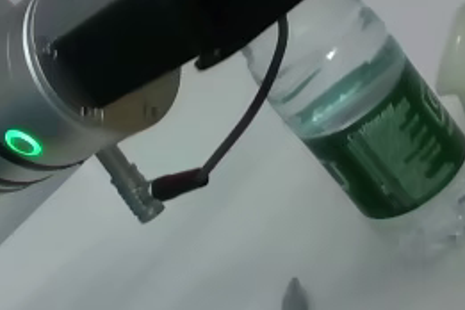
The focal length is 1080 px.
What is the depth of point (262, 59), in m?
0.460
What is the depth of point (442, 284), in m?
0.476
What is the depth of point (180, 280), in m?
0.636
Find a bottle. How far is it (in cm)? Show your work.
Position in the image: (346, 89)
Opposite edges: (326, 168), (426, 85)
Size in the image = √((426 − 326)² + (168 − 85)²) = 130 px
True size ≈ 5.6 cm
Depth = focal length × true size ÷ size in the image = 1080 × 5.6 ÷ 130 = 46.5 cm
